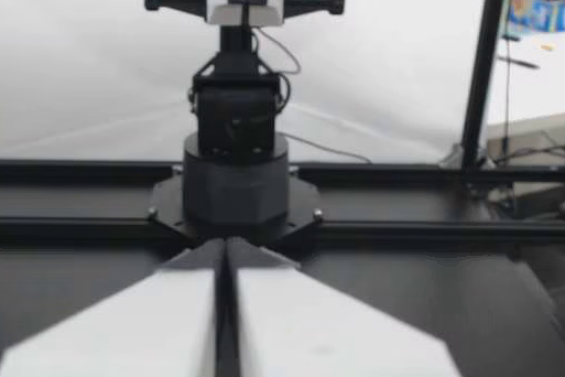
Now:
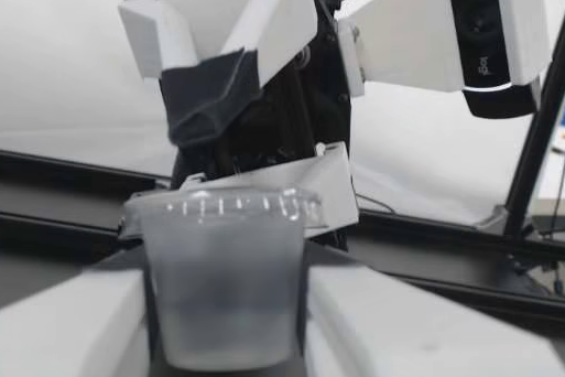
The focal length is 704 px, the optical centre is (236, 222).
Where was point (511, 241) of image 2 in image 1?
[468, 173]
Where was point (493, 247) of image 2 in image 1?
[455, 179]
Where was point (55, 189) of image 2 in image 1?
[93, 186]
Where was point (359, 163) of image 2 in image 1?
[339, 121]
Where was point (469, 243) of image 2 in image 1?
[433, 179]
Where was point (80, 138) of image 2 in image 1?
[106, 134]
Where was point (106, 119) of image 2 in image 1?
[124, 116]
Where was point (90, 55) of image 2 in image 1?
[103, 67]
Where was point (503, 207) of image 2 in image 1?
[459, 145]
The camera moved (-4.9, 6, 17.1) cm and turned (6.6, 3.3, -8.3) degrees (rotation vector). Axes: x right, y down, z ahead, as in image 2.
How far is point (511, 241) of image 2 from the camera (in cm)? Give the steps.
Match in image 1: (468, 173)
Lens distortion: small
With the camera's turn undone = (468, 173) rotated by (-6.6, -3.3, 8.3) degrees = (423, 285)
Disparity in x = 423 - 511 = -88 px
Pixels from centre = 423 - 236 = 187 px
Depth = (focal length × move right - pixels from centre × move ahead) / disparity = (704 × (-4.9) - 187 × 17.1) / (-88) = (-3449.6 - 3197.7) / (-88) = -6647.3 / (-88) = 75.5 cm
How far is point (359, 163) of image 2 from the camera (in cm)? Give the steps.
Match in image 1: (339, 121)
Lens distortion: small
With the camera's turn undone = (339, 121) rotated by (-6.6, -3.3, 8.3) degrees = (305, 216)
Disparity in x = 305 - 359 = -54 px
Pixels from centre = 305 - 236 = 69 px
Depth = (focal length × move right - pixels from centre × move ahead) / disparity = (704 × (-4.9) - 69 × 17.1) / (-54) = (-3449.6 - 1179.9) / (-54) = -4629.5 / (-54) = 85.7 cm
